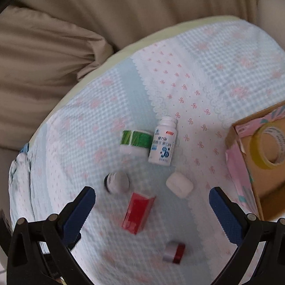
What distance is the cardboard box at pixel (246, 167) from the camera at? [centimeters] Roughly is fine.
15cm
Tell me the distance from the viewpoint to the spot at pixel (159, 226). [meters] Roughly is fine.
0.27m
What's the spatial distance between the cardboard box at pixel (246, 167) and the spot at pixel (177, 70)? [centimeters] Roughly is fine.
32cm
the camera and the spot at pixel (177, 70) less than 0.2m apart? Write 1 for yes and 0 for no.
0
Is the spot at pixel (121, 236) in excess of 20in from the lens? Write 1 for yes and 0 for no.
0
